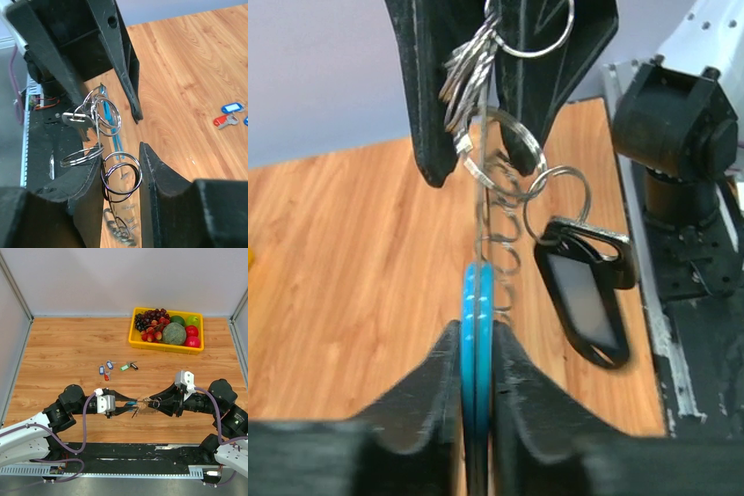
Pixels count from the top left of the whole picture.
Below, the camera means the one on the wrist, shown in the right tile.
What is the fingertip distance to the blue tag seen at (477,298)?
a: 3.2 centimetres b: 1.8 centimetres
=> a
